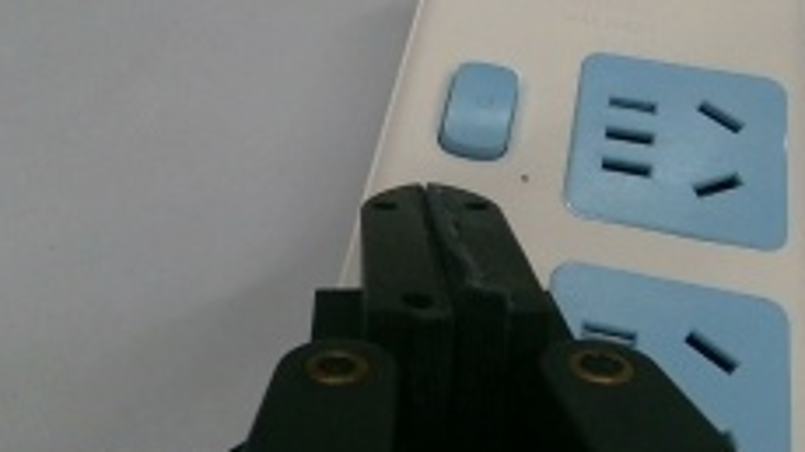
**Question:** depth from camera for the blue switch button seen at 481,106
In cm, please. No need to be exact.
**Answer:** 13

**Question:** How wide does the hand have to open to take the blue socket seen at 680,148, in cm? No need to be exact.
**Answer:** 3

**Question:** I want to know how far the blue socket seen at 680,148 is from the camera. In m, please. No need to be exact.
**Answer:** 0.12

